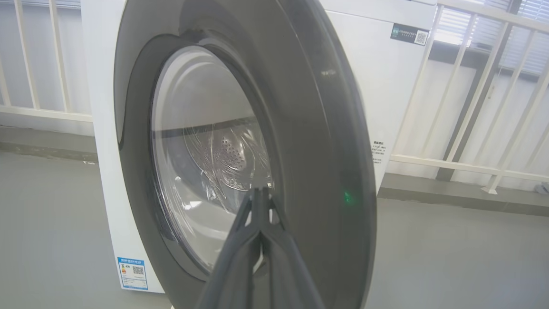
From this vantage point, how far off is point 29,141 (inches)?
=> 46.5
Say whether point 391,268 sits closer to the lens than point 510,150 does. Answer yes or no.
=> yes
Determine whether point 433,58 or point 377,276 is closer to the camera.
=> point 377,276
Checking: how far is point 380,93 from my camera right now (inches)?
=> 16.9
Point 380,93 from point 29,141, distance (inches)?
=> 67.2
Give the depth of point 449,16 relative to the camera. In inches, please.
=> 42.0
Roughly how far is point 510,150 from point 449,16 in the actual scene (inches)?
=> 32.4
